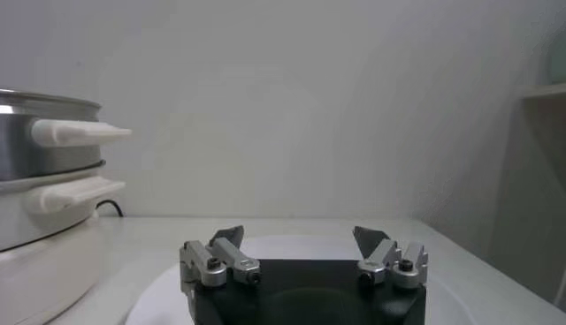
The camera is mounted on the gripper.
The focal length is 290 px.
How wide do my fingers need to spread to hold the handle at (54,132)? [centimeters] Approximately 2.3 cm.
